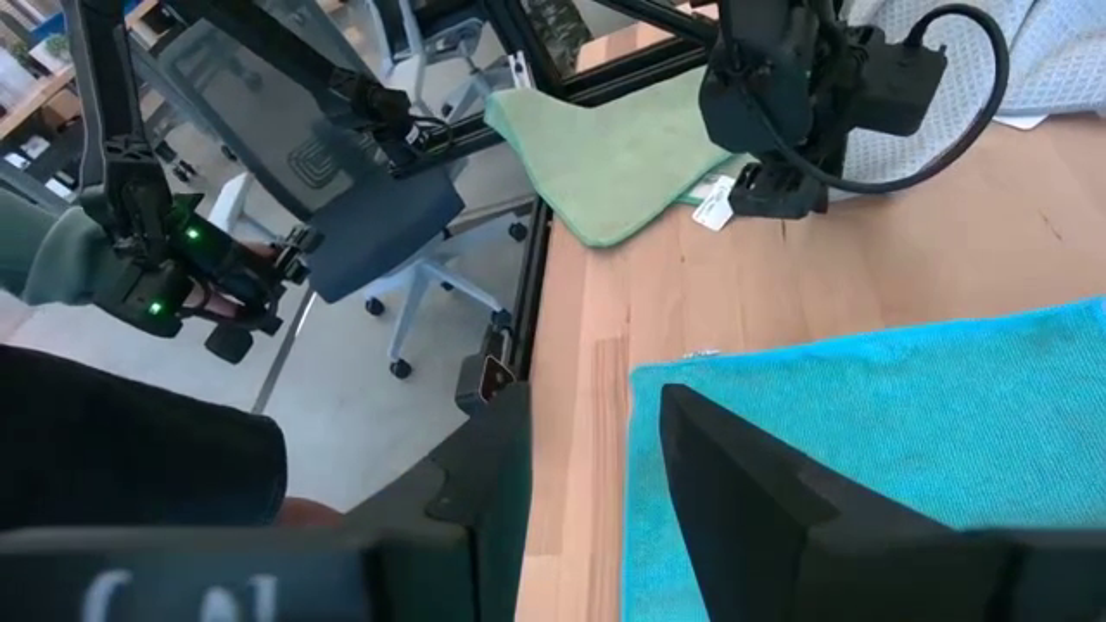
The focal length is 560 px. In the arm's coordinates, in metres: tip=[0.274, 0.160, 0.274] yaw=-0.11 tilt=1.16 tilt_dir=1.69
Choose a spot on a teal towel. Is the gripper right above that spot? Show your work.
Teal towel: pixel (899, 451)
Going straight down, the gripper lands: below the picture
Offset right in the picture ≈ 0.078 m
Offset up in the picture ≈ 0.106 m
Picture right, in the arm's axes = (cos(yaw), sin(yaw)) = (cos(-0.11), sin(-0.11)) = (0.994, -0.110)
Picture up, in the arm's axes = (-sin(yaw), cos(yaw)) = (0.110, 0.994)
Move = offset right · picture right + offset up · picture up = 0.078 · (0.994, -0.110) + 0.106 · (0.110, 0.994) = (0.089, 0.097) m
Goal = tip + move = (0.274, 0.160) + (0.089, 0.097) = (0.363, 0.257) m
Length of the move = √(0.089² + 0.097²) = 0.132 m
Lined up (within 0.02 m)? 0.132 ≥ 0.02, so no
